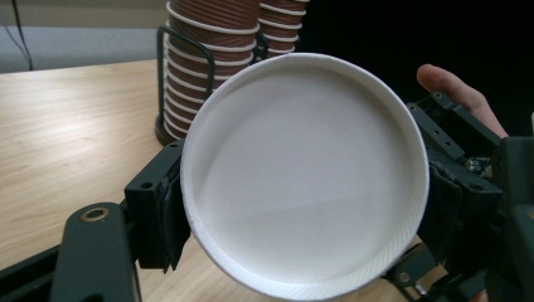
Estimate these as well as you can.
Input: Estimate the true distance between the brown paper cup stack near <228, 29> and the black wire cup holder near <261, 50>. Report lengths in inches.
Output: 3.8 inches
